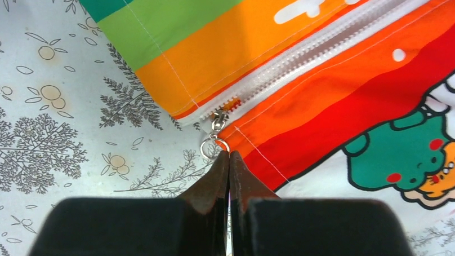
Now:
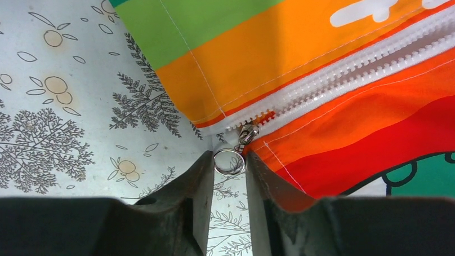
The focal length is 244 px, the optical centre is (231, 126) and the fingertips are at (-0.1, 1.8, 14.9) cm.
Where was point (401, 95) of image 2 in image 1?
[343, 74]
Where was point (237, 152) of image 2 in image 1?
[214, 139]
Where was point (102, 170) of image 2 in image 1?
[95, 166]
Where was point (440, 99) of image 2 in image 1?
[377, 76]
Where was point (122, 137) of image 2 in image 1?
[111, 134]
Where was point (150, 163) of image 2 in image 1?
[138, 156]
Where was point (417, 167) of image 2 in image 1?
[369, 137]
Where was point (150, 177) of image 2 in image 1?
[138, 169]
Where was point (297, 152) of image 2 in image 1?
[265, 133]
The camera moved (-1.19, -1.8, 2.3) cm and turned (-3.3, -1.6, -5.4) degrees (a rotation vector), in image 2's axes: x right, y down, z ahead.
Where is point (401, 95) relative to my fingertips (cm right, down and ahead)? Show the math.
Match in image 1: (343, 74)
Lens distortion: small
Without the rotation = (343, 74) rotated by (3.3, 1.6, 5.4) degrees = (358, 70)
Parallax in x = 358 - 401 = -43 px
Pixels from centre = 358 - 231 = 127 px
Depth = (focal length · move right - pixels from centre · move ahead) / parallax = (244 · (-1.19) - 127 · 2.3) / (-43) = (-290.36 - 292.1) / (-43) = -582.46 / (-43) = 13.5 cm
Right of the camera ≈ 9.6 cm
Down from the camera ≈ -1.7 cm
From the fingertips = (right, down, depth) - fingertips = (9.6, -1.7, 13.5) - (-0.1, 1.8, 14.9) = (9.7, -3.5, -1.4) cm
Would closing now pinch that exact spot? no
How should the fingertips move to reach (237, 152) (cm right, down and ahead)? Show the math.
Match in image 1: (214, 139)
Lens distortion: small
Without the rotation = (214, 139) rotated by (3.3, 1.6, 5.4) degrees = (220, 124)
Parallax in y = 124 - 152 = -28 px
Pixels from centre = 124 - 126 = -2 px
Depth = (focal length · move down - pixels from centre · move ahead) / parallax = (244 · (-1.8) - (-2) · 2.3) / (-28) = (-439.2 - (-4.6)) / (-28) = -434.6 / (-28) = 15.5 cm
Right of the camera = (x - centre x) · depth / focal length = (237 - 231) · 15.5 / 244 = 0.4 cm
Down from the camera = (y - centre y) · depth / focal length = (152 - 126) · 15.5 / 244 = 1.7 cm
From the fingertips = (right, down, depth) - fingertips = (0.4, 1.7, 15.5) - (-0.1, 1.8, 14.9) = (0.5, -0.1, 0.6) cm
Would closing now pinch that exact spot? maybe
